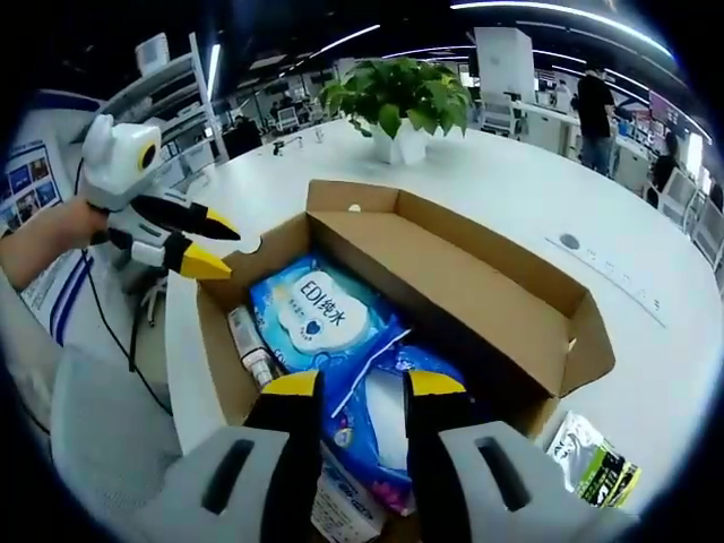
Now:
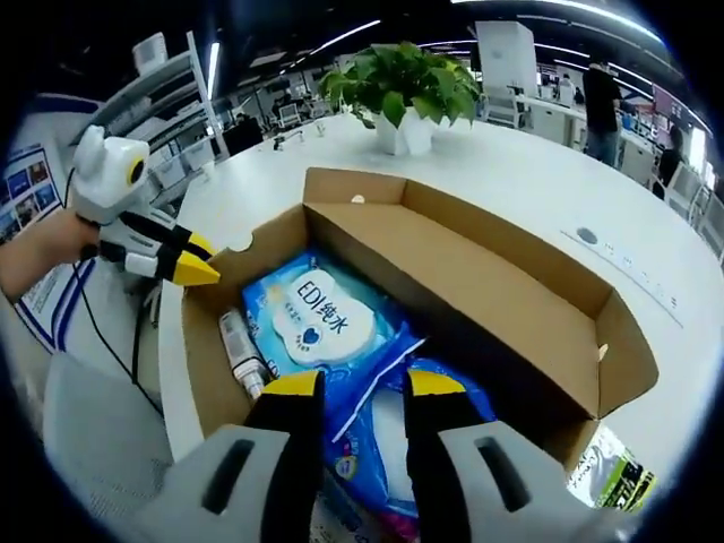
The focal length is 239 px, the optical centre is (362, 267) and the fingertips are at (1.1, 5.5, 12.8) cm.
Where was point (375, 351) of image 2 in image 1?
[368, 340]
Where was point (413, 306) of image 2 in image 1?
[402, 303]
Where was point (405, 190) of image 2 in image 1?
[398, 200]
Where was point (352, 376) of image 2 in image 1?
[349, 360]
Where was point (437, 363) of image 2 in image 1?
[421, 350]
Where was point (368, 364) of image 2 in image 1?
[362, 351]
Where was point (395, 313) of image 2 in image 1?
[386, 309]
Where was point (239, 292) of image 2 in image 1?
[246, 291]
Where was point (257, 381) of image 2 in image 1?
[263, 369]
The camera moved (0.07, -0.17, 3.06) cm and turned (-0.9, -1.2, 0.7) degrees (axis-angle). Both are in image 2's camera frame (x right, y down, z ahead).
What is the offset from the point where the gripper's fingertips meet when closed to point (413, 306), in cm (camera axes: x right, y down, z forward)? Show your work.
Same point in image 1: (402, 303)
Lens distortion: small
With the camera's turn undone = (402, 303) rotated by (0.9, 1.2, -0.7) degrees = (407, 299)
Parallax in y = 299 - 306 = -7 px, too small to triangulate
Estimated depth ≈ 15.1 cm
Right of the camera = (x - centre x) · depth / focal length = (413 - 362) · 15.1 / 239 = 3.2 cm
Down from the camera = (y - centre y) · depth / focal length = (306 - 267) · 15.1 / 239 = 2.5 cm
Offset = (right, down, depth) - fingertips = (3.2, 2.5, 15.1) - (1.1, 5.5, 12.8) = (2.1, -3.0, 2.3) cm
If I closed now, would that point be between the fingertips? no
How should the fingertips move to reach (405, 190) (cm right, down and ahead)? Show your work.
Same point in image 1: (398, 200)
Lens distortion: small
With the camera's turn undone = (398, 200) rotated by (0.9, 1.2, -0.7) degrees = (402, 195)
Parallax in y = 195 - 190 = 5 px, too small to triangulate
Estimated depth ≈ 32.0 cm
Right of the camera ≈ 6.0 cm
Down from the camera ≈ -10.7 cm
Offset = (right, down, depth) - fingertips = (6.0, -10.7, 32.0) - (1.1, 5.5, 12.8) = (4.9, -16.2, 19.2) cm
If I closed now, would that point be between the fingertips? no
